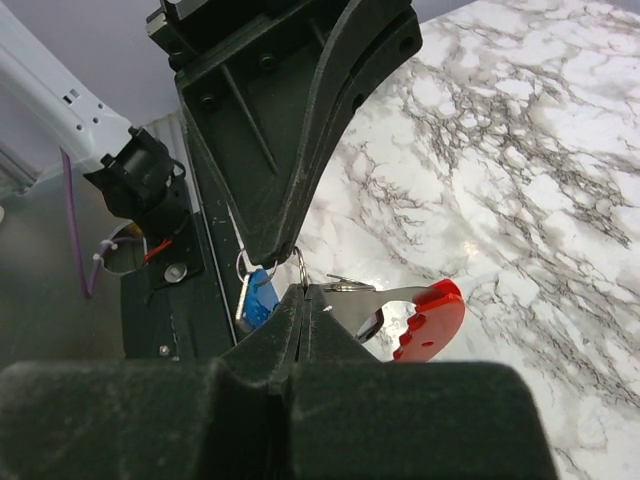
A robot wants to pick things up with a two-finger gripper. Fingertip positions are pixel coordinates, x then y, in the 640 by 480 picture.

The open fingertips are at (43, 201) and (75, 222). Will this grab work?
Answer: No

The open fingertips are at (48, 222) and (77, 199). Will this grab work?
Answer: No

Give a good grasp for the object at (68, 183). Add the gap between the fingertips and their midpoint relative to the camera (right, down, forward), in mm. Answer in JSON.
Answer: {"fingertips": [[37, 238], [78, 187]], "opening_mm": 89, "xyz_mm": [-358, -41, 528]}

